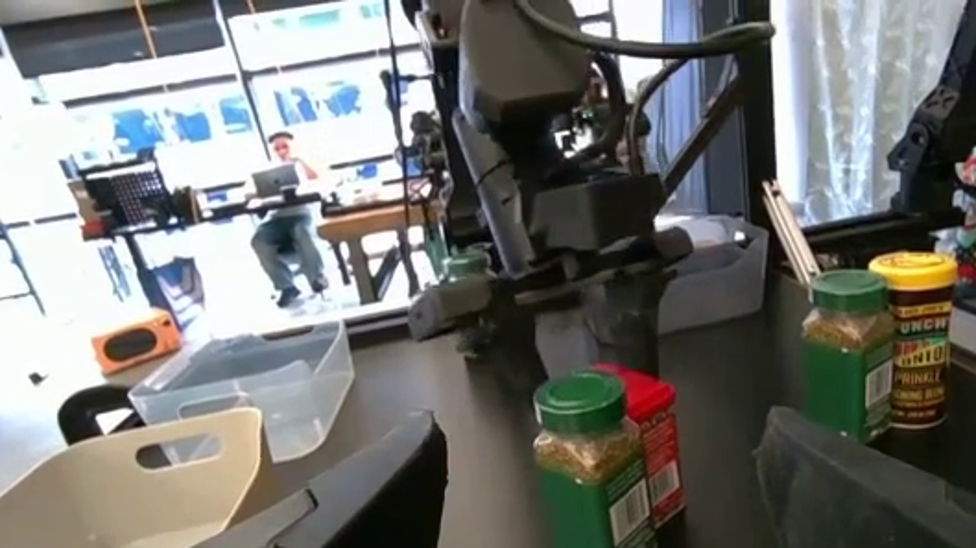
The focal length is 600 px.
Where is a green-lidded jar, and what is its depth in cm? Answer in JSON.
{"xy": [587, 449], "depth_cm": 28.6}
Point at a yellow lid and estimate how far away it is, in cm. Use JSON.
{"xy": [916, 270], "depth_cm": 38.6}
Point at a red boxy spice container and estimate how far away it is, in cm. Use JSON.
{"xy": [648, 393], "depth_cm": 31.7}
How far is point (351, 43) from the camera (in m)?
3.289
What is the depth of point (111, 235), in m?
3.078
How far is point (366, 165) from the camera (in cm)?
346.8
